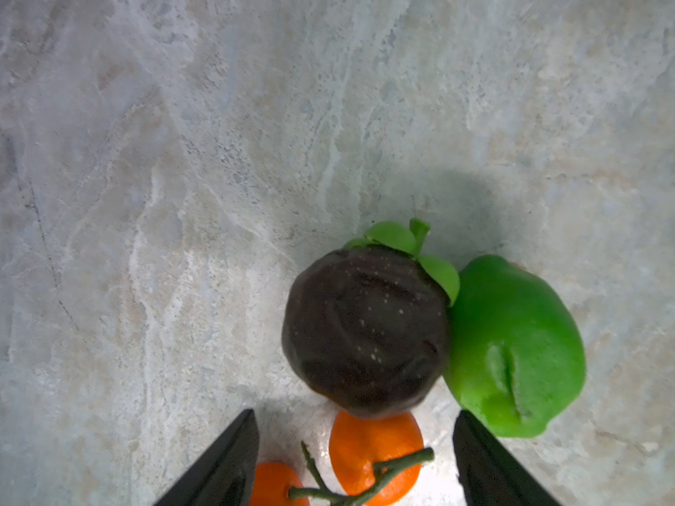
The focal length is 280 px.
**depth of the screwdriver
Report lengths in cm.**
This image doesn't seem to have a screwdriver in it.

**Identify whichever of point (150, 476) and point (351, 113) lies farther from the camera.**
Point (150, 476).

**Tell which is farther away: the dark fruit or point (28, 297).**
Point (28, 297).

